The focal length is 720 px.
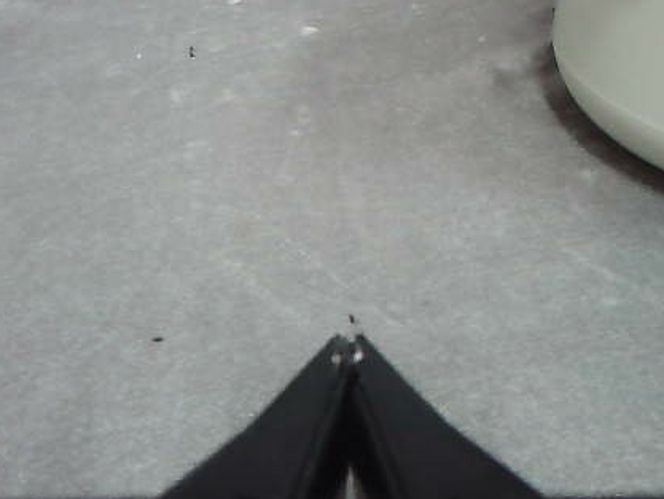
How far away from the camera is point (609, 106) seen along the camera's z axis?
305 millimetres

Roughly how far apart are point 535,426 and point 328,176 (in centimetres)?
15.9

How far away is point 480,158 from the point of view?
34.4 centimetres

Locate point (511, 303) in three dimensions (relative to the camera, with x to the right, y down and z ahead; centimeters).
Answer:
(6.8, 2.0, 27.2)

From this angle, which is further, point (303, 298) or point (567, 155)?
point (567, 155)

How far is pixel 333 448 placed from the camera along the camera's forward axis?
0.360 feet

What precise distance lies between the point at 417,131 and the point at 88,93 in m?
0.202

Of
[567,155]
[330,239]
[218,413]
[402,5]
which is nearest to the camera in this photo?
[218,413]

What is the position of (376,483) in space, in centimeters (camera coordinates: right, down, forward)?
(0.6, 3.0, 9.4)

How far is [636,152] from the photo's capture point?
1.022 feet

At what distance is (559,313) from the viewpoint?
10.44 inches

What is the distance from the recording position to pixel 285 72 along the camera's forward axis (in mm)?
429

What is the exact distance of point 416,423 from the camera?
96 mm

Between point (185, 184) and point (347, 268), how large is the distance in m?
0.103

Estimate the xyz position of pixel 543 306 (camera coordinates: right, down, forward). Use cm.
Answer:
(7.9, 2.1, 26.9)

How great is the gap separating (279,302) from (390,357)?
0.052 m

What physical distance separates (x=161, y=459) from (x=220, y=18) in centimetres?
34.9

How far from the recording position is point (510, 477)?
8.2cm

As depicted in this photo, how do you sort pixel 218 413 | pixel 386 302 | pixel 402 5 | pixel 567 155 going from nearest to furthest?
pixel 218 413 < pixel 386 302 < pixel 567 155 < pixel 402 5

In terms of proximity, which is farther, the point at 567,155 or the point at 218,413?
the point at 567,155

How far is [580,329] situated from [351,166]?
0.139 m

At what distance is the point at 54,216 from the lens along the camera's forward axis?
0.340 meters

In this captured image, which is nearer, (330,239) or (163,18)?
(330,239)
